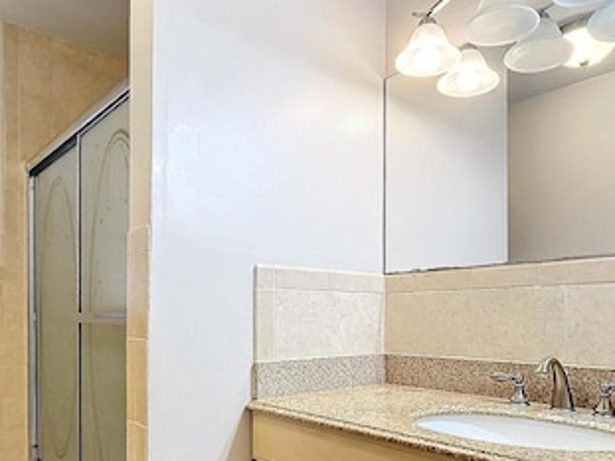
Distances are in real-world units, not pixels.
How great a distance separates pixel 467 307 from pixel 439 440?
2.13ft

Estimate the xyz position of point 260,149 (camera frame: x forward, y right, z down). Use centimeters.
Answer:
(147, -13, -21)

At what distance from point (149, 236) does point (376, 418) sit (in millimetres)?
673

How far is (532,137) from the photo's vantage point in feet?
4.83

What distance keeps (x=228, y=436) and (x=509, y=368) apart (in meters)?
0.76

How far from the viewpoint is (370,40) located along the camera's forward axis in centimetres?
185

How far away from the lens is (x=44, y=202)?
239 cm

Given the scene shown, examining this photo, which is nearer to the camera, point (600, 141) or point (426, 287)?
point (600, 141)

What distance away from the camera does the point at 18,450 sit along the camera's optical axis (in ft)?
7.44

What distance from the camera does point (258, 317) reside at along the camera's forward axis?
1.38m

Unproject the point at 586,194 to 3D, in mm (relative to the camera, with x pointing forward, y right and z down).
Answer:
(1302, 704, -79)

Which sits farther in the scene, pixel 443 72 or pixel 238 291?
pixel 443 72

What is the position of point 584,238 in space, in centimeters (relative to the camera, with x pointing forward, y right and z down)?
(127, 69, 3)

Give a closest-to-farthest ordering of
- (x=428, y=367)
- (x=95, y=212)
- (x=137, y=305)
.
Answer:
(x=137, y=305) < (x=428, y=367) < (x=95, y=212)

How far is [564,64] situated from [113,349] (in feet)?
5.36

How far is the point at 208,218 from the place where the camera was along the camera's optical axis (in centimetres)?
134

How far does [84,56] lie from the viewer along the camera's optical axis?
2782 mm

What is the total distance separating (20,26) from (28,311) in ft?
4.28

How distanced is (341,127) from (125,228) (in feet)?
2.55

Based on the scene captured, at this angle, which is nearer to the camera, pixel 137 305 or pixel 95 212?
pixel 137 305

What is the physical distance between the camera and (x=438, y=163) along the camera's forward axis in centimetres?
173

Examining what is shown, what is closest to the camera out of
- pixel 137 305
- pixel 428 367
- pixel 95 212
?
pixel 137 305

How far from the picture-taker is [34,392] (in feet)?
7.61
